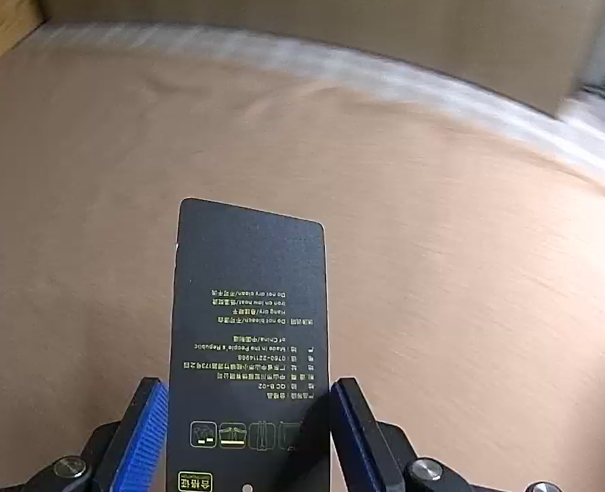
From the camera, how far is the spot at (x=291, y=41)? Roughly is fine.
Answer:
34 centimetres
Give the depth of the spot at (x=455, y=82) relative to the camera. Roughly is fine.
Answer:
31 centimetres
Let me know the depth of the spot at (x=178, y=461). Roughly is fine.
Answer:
9 centimetres
